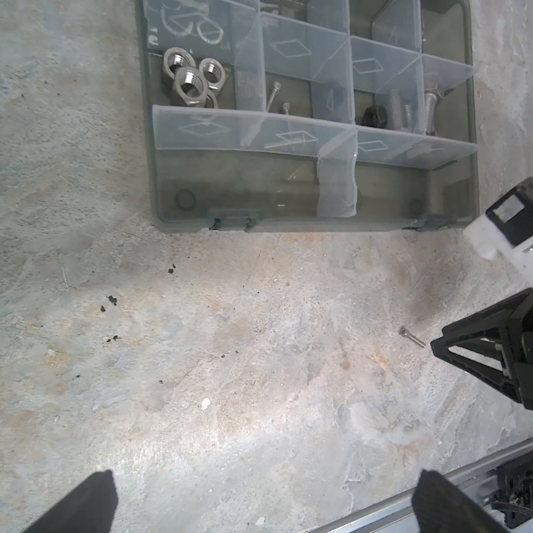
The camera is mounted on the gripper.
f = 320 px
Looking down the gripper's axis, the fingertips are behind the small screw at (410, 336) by 22.3 cm.
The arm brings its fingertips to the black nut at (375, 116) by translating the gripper 10.7 cm to the right, 9.8 cm up and 28.1 cm forward.
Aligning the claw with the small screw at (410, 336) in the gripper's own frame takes 15.4 cm to the right and 9.4 cm down.
